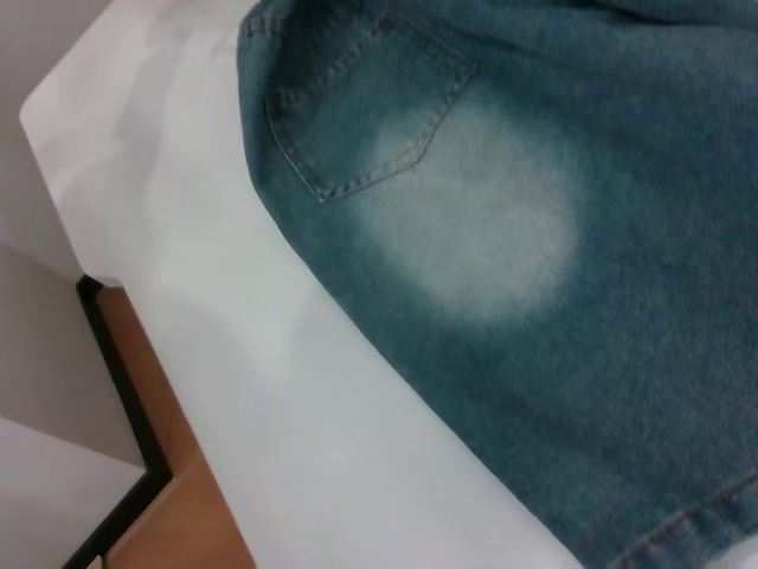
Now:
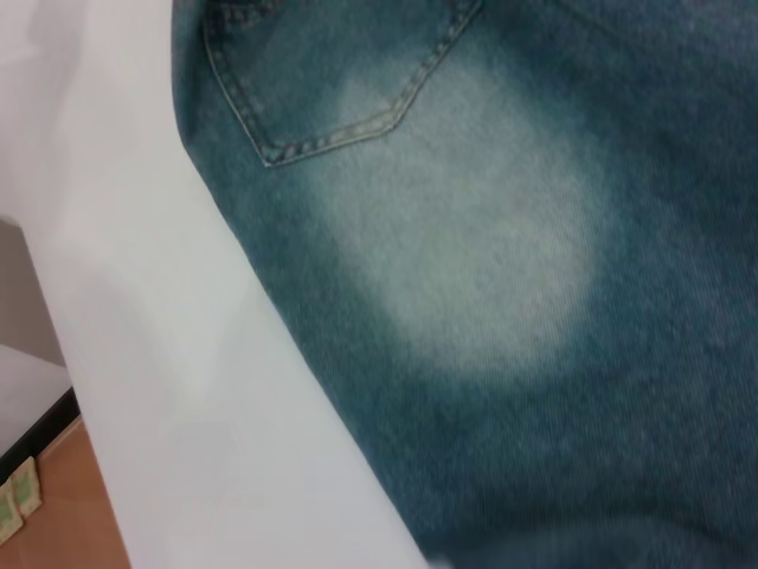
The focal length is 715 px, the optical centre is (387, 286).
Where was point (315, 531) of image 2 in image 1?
[382, 453]
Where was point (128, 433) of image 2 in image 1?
[223, 416]
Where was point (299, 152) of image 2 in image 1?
[346, 188]
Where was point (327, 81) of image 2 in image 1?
[363, 135]
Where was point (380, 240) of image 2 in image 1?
[414, 239]
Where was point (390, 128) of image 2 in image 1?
[416, 160]
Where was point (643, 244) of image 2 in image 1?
[611, 206]
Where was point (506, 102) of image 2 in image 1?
[502, 128]
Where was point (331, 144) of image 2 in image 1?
[371, 179]
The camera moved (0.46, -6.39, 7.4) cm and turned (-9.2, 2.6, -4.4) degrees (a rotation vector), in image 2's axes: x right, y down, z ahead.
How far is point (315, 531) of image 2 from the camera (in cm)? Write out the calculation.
Match in image 1: (382, 453)
Lens distortion: small
Without the rotation = (382, 453) rotated by (9.2, -2.6, 4.4) degrees = (342, 334)
Parallax in y = 334 - 531 = -197 px
Pixels from centre = 334 - 286 = 48 px
Depth = (focal length · move down - pixels from centre · move ahead) / parallax = (715 · (-6.39) - 48 · 7.4) / (-197) = (-4568.85 - 355.2) / (-197) = -4924.05 / (-197) = 25.0 cm
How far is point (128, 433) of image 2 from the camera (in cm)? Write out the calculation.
Match in image 1: (223, 416)
Lens distortion: small
Without the rotation = (223, 416) rotated by (9.2, -2.6, 4.4) degrees = (186, 287)
Parallax in y = 287 - 433 = -146 px
Pixels from centre = 287 - 286 = 1 px
Depth = (focal length · move down - pixels from centre · move ahead) / parallax = (715 · (-6.39) - 1 · 7.4) / (-146) = (-4568.85 - 7.4) / (-146) = -4576.25 / (-146) = 31.3 cm
